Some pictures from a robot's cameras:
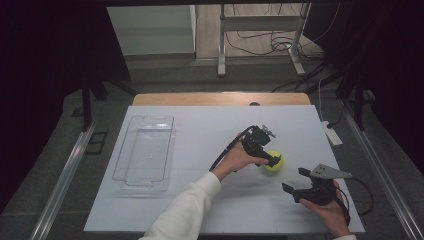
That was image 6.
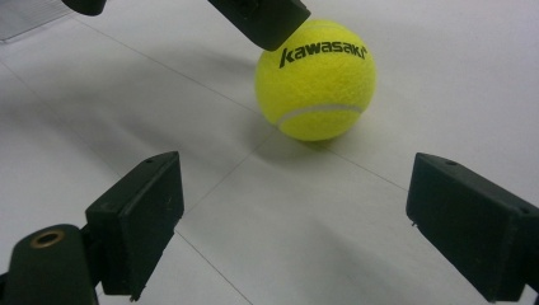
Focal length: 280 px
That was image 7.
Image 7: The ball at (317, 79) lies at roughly 5 inches from the camera.
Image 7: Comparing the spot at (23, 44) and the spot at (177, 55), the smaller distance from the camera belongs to the spot at (177, 55).
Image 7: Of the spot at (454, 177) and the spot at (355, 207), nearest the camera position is the spot at (454, 177).
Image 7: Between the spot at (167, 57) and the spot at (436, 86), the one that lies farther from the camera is the spot at (167, 57).
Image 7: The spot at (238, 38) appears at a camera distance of 11 inches.
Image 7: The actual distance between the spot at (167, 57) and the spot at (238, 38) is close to 3 inches.
